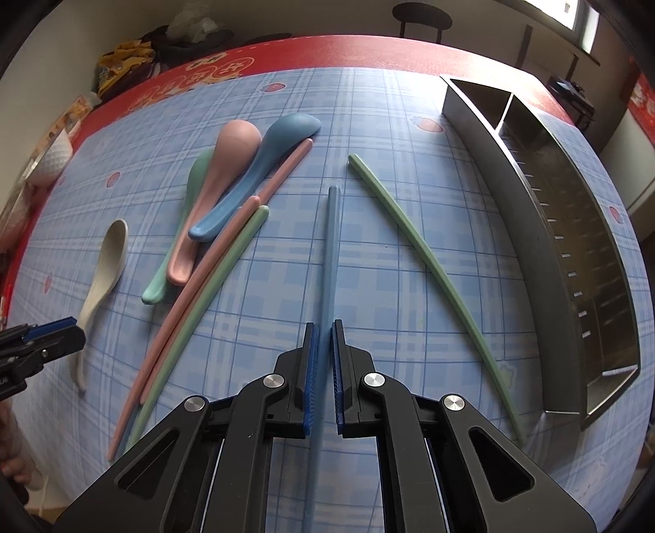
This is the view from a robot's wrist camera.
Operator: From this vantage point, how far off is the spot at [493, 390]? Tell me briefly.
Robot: Seen from the camera, the spot at [493, 390] lies at a depth of 4 in.
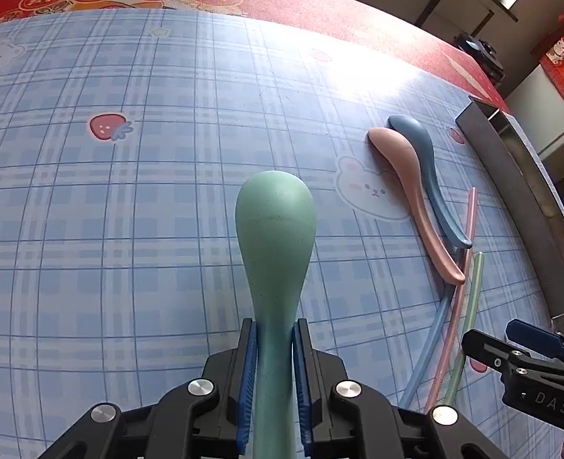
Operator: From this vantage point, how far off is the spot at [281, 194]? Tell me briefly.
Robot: Seen from the camera, the spot at [281, 194] lies at a depth of 5 in.
